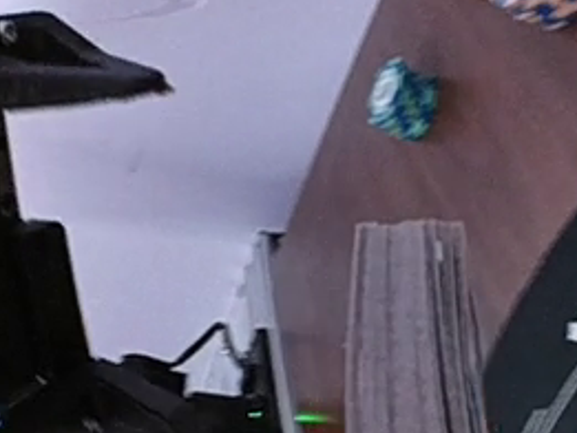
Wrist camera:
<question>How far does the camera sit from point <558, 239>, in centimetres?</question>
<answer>27.5 centimetres.</answer>
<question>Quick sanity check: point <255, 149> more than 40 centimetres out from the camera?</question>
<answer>Yep.</answer>
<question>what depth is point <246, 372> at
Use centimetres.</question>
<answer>64.1 centimetres.</answer>
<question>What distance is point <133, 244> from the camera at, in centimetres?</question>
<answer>75.6 centimetres.</answer>
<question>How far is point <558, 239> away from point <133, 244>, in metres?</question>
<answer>0.547 metres.</answer>
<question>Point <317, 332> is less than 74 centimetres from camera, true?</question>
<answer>Yep.</answer>
